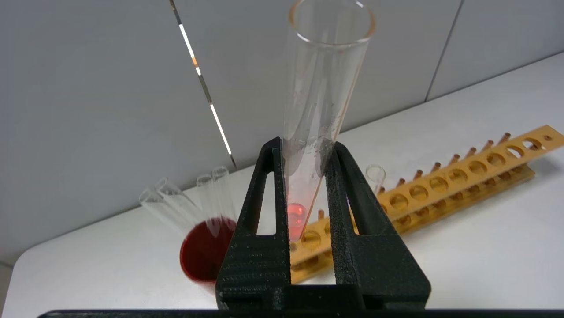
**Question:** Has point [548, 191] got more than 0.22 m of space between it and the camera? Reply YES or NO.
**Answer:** YES.

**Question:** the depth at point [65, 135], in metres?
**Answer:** 0.361 m.

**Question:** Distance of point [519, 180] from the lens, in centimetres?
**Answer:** 42.7 cm.

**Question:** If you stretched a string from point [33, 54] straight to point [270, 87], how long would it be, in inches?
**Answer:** 10.7 in.

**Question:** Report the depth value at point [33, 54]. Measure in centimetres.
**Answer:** 28.9 cm.

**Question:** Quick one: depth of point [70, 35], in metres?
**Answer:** 0.289 m.

